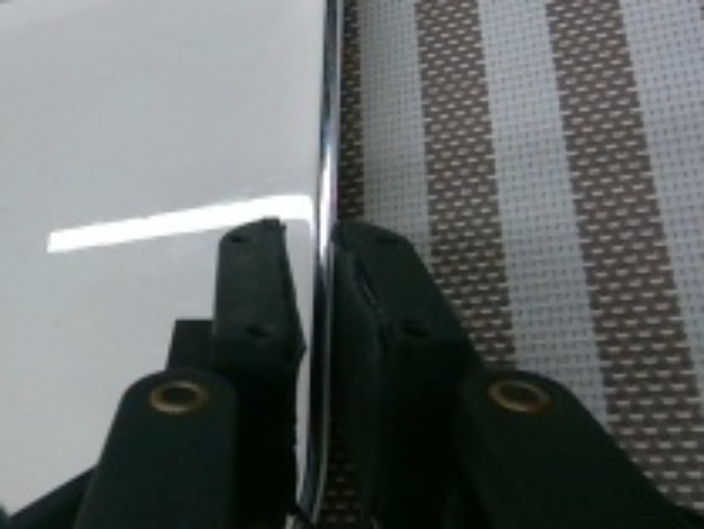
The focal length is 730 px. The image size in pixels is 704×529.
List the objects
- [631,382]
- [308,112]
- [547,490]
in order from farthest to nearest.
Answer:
1. [308,112]
2. [631,382]
3. [547,490]

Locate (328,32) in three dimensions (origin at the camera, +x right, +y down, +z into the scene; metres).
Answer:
(-0.004, -0.033, 0.104)

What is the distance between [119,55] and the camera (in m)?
0.163

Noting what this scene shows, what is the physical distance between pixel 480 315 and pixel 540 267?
1.2 centimetres

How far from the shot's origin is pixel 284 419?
0.075 meters

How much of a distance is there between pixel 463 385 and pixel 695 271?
57mm

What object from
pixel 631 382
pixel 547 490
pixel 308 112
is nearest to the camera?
pixel 547 490

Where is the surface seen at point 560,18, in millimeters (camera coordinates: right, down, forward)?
(36, -43, 133)

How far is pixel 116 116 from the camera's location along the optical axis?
15.7cm

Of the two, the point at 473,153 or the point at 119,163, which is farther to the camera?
the point at 119,163

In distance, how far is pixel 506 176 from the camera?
126mm

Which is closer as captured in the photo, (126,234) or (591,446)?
(591,446)

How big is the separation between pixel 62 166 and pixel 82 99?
1.7 cm

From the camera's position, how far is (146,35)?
16.2 centimetres

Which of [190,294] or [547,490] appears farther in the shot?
[190,294]

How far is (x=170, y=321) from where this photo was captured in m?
0.126

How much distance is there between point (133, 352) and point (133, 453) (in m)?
0.070

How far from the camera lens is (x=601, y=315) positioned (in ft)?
0.377

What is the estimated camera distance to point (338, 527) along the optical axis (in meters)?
0.107

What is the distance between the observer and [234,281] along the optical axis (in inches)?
3.24

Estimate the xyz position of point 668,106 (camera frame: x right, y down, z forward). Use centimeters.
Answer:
(4.9, -2.5, 12.2)

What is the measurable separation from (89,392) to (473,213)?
0.074m

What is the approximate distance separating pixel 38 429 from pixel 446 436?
86 millimetres
